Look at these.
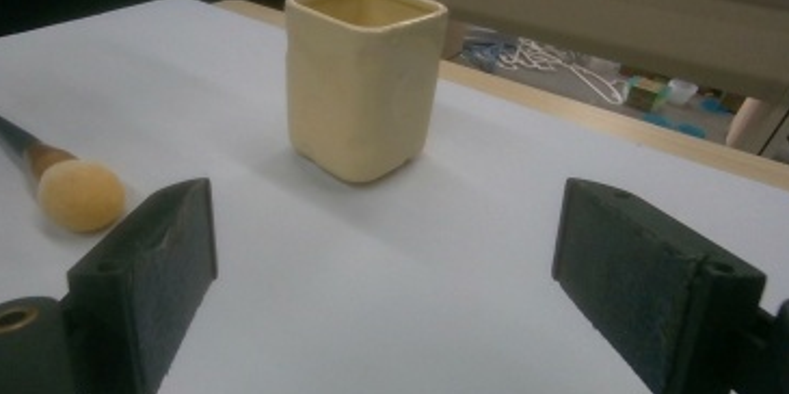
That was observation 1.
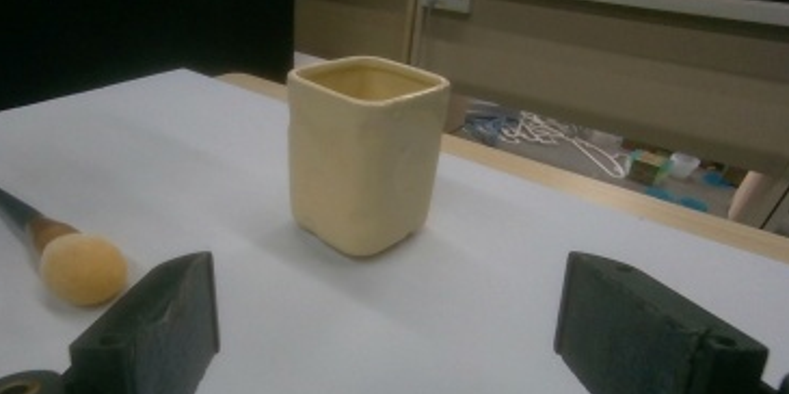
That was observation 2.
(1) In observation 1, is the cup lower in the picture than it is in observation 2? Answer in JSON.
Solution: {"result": "no"}
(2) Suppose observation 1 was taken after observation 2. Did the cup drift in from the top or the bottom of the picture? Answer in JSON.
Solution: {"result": "the bottom"}
